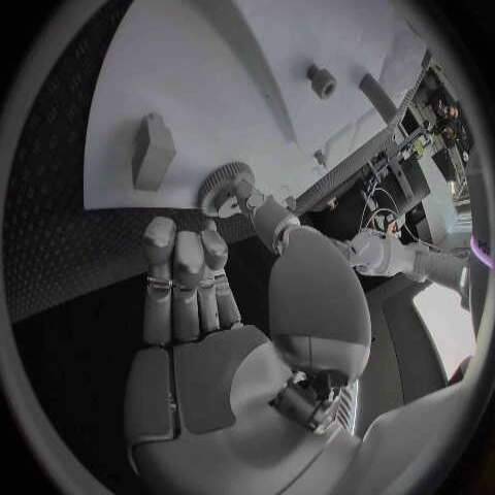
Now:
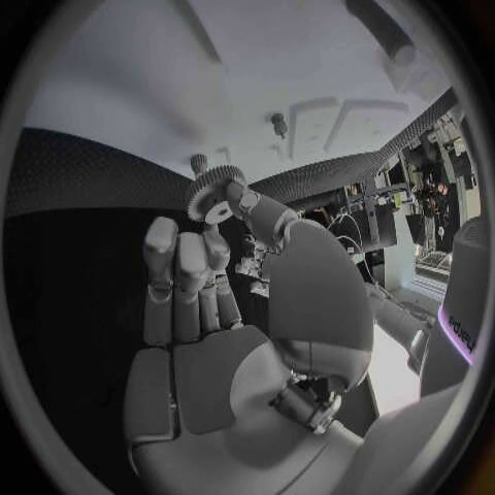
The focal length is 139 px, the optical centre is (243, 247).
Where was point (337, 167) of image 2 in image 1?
[358, 154]
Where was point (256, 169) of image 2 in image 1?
[301, 187]
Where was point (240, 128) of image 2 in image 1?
[296, 168]
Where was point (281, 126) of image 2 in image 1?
[322, 158]
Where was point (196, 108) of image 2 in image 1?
[274, 169]
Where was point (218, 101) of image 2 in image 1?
[286, 161]
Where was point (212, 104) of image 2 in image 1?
[283, 163]
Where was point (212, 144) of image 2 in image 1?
[278, 185]
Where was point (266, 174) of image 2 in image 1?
[308, 187]
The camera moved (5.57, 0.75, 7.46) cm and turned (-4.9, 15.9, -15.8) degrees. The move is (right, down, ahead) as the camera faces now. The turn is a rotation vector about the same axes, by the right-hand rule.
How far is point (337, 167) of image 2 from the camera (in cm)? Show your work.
In image 1: (358, 154)
Lens distortion: too large to triangulate
Depth ≈ 29.1 cm
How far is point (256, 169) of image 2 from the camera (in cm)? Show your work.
In image 1: (301, 187)
Lens distortion: too large to triangulate
Depth ≈ 23.9 cm
